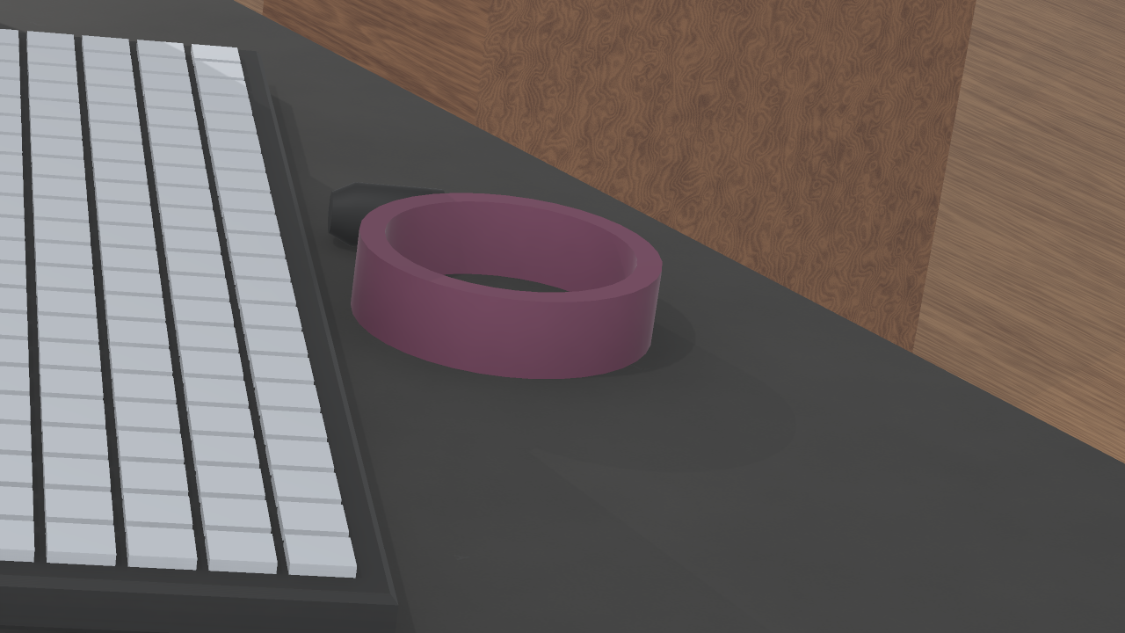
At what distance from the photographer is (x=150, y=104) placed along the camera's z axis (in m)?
1.11

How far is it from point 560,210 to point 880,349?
10.7 cm

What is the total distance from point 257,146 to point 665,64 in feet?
4.33

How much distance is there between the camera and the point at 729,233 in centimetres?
248.9

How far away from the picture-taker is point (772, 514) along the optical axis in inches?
35.60

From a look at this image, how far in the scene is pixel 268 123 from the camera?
1.12m

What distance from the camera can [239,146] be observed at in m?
1.08

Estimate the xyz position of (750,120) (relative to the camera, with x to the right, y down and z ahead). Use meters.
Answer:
(0.137, -0.143, 2.460)

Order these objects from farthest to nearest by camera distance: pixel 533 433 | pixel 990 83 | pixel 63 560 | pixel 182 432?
pixel 990 83
pixel 533 433
pixel 182 432
pixel 63 560

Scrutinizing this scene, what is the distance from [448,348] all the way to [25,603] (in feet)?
0.72

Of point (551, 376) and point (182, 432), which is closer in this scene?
point (182, 432)

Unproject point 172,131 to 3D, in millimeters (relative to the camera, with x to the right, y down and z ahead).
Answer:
(-126, -60, 1085)

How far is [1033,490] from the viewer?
3.098ft

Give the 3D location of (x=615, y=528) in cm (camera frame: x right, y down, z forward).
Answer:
(1.4, 5.6, 88.2)

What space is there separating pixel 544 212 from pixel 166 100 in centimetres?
15.1

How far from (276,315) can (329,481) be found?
112 mm

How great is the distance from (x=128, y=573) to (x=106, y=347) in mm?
139

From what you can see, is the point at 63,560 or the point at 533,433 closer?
the point at 63,560

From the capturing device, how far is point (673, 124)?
2.41 metres

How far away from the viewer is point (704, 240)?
2.48 m

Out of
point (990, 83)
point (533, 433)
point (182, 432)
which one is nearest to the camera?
point (182, 432)

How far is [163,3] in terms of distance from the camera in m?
1.28
